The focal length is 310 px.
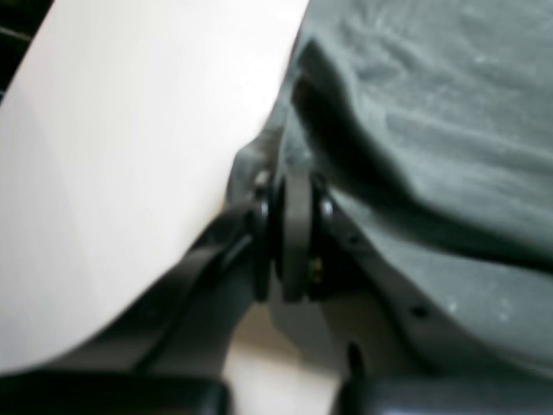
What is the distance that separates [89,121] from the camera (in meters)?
0.208

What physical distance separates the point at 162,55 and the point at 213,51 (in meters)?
0.035

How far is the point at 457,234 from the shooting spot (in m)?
0.170

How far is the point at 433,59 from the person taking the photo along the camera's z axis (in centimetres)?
19.1

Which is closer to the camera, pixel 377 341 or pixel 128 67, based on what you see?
pixel 377 341

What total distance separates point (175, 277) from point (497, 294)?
0.570ft

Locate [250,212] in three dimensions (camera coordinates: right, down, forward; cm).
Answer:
(-0.8, 0.2, 9.5)

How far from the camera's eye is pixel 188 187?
19.9 centimetres

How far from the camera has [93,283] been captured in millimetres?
194

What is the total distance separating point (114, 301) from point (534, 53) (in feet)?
0.988

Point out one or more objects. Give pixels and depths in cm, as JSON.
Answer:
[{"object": "t-shirt", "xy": [484, 173], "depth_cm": 17.6}]

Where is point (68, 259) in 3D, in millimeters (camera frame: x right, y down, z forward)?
(-129, 33, 197)

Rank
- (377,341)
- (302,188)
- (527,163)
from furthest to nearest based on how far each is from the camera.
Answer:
(527,163), (302,188), (377,341)

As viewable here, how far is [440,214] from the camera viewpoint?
0.553 ft

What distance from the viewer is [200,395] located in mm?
39

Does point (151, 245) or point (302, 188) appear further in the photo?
point (151, 245)

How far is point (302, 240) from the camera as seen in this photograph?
0.315 feet

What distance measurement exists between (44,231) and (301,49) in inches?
7.82
